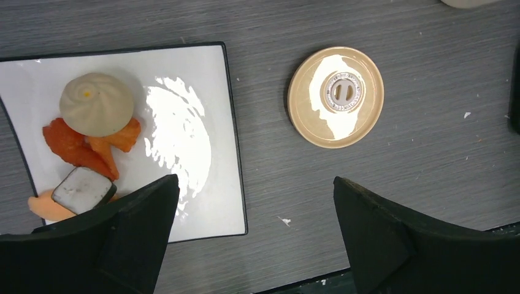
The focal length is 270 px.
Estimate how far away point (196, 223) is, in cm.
30.7
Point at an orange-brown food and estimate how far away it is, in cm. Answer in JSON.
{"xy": [64, 139], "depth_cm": 25.4}
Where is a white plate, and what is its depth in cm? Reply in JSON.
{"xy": [176, 78], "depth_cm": 26.7}
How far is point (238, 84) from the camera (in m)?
0.294
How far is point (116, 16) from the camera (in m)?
0.259
